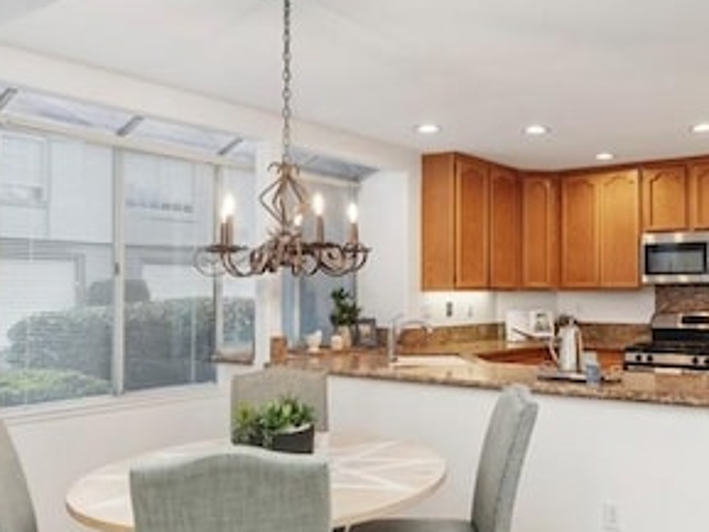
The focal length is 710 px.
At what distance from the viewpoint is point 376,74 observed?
3.45 m

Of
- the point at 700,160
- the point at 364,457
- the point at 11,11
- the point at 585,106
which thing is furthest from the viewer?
the point at 700,160

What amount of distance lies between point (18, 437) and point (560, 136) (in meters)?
3.48

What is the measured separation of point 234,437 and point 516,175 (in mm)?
4036

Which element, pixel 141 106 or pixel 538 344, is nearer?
pixel 141 106

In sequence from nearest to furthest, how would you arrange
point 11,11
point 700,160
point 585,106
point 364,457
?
1. point 364,457
2. point 11,11
3. point 585,106
4. point 700,160

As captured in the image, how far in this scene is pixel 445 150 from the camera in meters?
5.13

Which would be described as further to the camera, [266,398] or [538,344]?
[538,344]

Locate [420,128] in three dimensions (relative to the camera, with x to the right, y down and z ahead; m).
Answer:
(0.44, -0.85, 4.47)

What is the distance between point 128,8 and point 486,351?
3.37 meters

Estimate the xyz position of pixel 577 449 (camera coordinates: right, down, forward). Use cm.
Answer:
(98, 80, 295)

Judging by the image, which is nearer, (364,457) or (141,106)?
(364,457)

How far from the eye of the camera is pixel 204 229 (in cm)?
453

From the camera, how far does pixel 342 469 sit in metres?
2.41

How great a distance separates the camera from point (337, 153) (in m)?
4.67

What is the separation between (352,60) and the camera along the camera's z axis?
3259 mm

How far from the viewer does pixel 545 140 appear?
4.72 metres

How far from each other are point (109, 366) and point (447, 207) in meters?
2.43

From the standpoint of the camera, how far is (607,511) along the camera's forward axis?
2840 mm

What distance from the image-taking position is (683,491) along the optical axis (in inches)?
103

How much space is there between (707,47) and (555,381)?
62.0 inches

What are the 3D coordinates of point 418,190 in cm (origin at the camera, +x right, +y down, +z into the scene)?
(50, -55, 523)

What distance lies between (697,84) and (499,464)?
7.26ft
